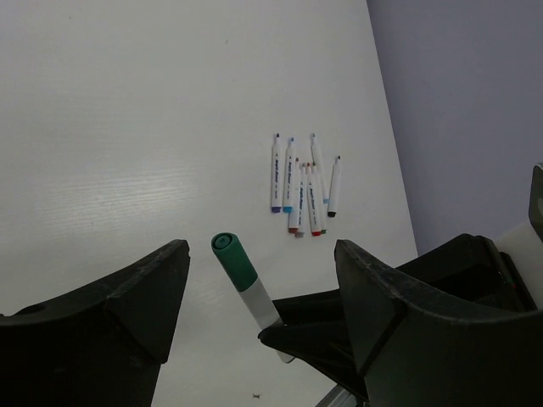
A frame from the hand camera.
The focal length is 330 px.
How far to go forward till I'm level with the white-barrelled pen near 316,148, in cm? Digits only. 32.0
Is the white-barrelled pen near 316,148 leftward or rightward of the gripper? right
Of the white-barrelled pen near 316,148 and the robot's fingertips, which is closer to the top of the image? the white-barrelled pen near 316,148
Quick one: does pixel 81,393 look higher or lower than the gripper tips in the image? lower
